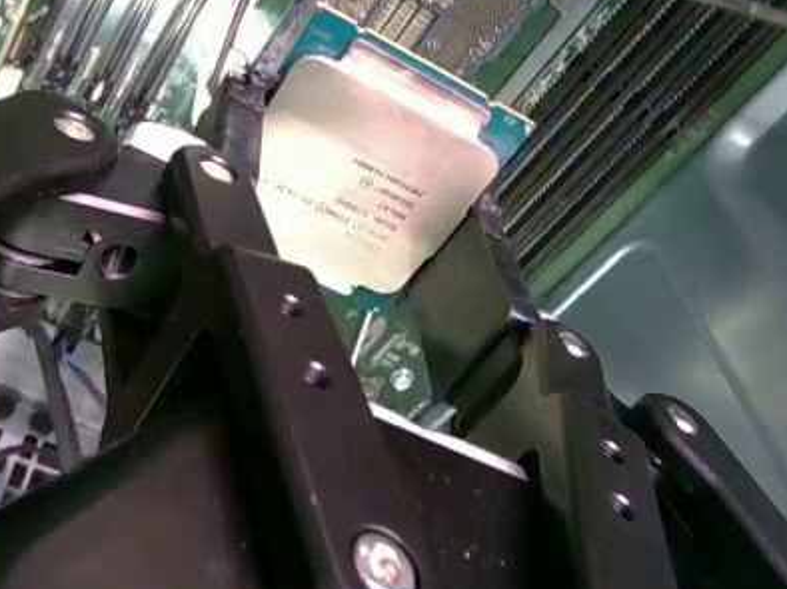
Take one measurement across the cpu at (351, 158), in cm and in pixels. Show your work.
Physical size ≈ 4.2 cm
Edge pixels: (268, 110), (458, 220)
Size in pixels = √((458 − 268)² + (220 − 110)²) = 220 px
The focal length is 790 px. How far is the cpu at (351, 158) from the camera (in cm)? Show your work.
Distance = focal length × physical size ÷ size in pixels = 790 × 4.2 ÷ 220 = 15.1 cm
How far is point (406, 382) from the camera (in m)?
0.272
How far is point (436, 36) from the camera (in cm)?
19.8
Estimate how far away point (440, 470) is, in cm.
8.7
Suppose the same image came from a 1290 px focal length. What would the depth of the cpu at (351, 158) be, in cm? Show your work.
Distance = focal length × physical size ÷ size in pixels = 1290 × 4.2 ÷ 220 = 24.6 cm
